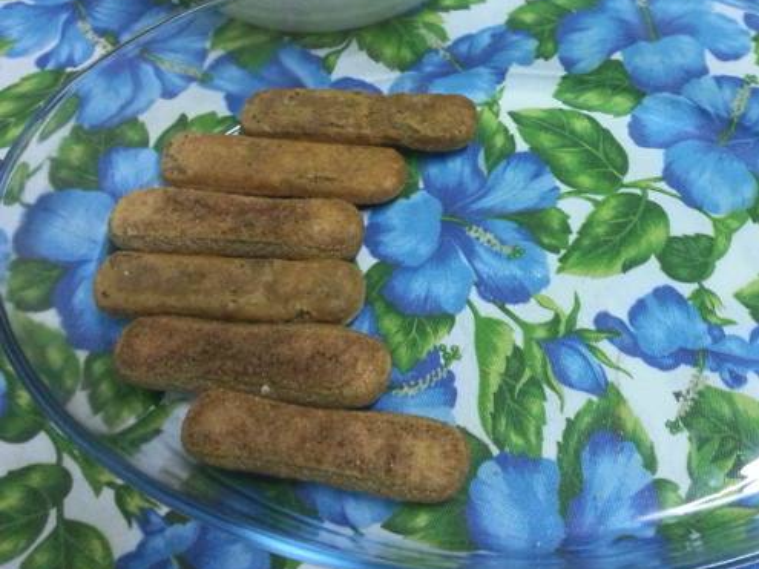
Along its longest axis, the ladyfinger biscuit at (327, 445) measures 0.10 m.
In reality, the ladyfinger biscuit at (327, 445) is 0.03 m wide.
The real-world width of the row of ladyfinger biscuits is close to 0.10 m.
